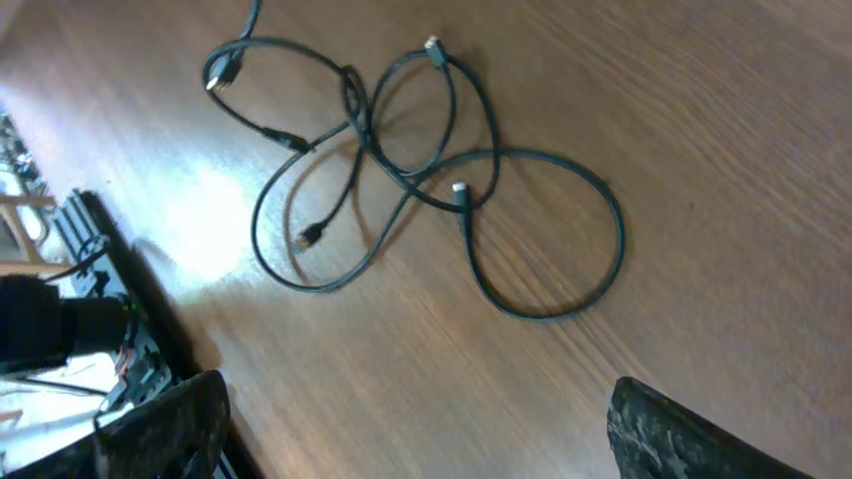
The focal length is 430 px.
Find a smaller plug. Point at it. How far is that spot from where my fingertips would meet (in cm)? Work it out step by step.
Where the fingertips would meet: at (421, 397), depth ≈ 9.5 cm
Smaller plug: at (309, 237), depth ≈ 43.4 cm
Forward = object depth - fingertip depth = 43.4 - 9.5 = 33.9 cm
Right of the fingertips ≈ -11.3 cm
Down from the fingertips ≈ -3.6 cm
Distance = √(forward² + right² + down²) = √(33.9² + (-11.3)² + (-3.6)²) = 35.9 cm
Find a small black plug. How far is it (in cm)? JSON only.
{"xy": [435, 52], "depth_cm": 37.2}
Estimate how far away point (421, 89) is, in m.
0.402
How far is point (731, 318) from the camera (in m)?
0.299
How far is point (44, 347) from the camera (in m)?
0.381
